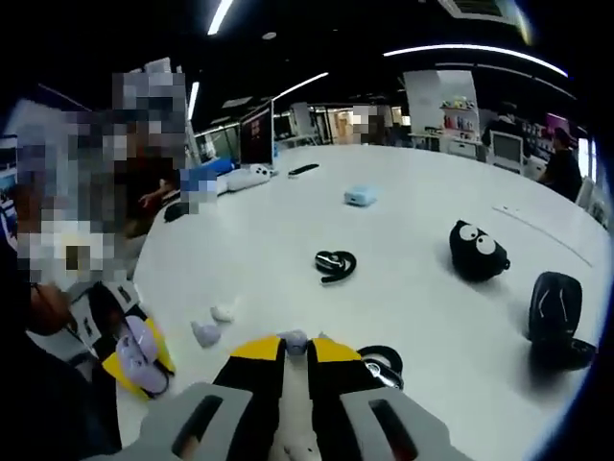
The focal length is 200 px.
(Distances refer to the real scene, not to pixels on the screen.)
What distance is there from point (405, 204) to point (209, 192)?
1.857 ft

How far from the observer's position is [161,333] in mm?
151

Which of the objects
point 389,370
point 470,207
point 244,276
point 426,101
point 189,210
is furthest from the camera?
point 426,101

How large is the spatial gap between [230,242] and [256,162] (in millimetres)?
530

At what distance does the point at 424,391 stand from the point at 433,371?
1.5 centimetres

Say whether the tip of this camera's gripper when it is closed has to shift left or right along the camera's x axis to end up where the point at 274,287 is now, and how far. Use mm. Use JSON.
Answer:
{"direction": "left", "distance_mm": 35}

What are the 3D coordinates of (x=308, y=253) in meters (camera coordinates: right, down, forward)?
(0.010, 0.011, 0.229)

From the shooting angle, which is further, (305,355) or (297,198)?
(297,198)

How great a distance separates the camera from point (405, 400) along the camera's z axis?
0.150 ft

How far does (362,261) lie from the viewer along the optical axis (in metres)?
0.198

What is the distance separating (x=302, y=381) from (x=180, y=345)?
0.111m

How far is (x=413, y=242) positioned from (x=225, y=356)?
21.9 centimetres

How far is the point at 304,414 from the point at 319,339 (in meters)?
0.050

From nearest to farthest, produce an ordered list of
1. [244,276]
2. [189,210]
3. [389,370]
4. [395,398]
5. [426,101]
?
1. [395,398]
2. [389,370]
3. [244,276]
4. [189,210]
5. [426,101]

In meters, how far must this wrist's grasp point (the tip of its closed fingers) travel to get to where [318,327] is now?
0.018

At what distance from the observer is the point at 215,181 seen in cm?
73.8

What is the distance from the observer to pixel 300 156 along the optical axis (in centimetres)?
98.0

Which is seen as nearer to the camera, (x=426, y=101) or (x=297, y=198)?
(x=297, y=198)

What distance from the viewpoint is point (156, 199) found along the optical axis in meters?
1.063

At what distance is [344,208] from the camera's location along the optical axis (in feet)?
1.029

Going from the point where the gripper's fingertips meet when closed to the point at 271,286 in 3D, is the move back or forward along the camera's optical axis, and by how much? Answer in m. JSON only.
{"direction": "forward", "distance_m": 0.064}

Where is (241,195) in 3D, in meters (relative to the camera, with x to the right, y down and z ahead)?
(-0.152, -0.125, 0.506)

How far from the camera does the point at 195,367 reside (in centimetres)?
12.1

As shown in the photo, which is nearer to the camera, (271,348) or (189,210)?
(271,348)

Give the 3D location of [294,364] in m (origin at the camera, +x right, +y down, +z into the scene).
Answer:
(-0.004, 0.082, 0.120)

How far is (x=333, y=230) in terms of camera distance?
0.859ft

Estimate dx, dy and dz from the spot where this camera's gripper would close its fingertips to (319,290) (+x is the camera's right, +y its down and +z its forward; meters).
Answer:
(0.007, -0.013, 0.048)
